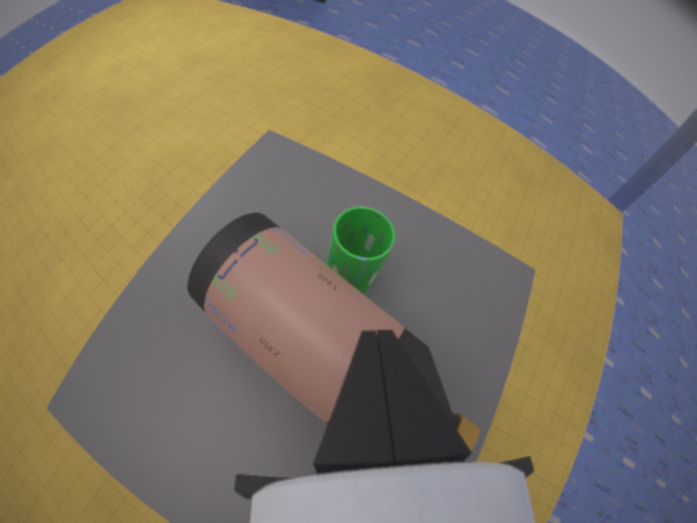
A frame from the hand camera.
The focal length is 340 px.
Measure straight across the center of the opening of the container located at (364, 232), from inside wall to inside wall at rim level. 0.032 m
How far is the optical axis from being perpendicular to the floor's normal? 62°
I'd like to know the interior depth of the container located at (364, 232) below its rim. 0.054 m
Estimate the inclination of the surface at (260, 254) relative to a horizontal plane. 8°
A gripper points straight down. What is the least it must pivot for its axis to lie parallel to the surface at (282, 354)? 45°
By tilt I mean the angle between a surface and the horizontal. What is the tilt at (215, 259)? 23°
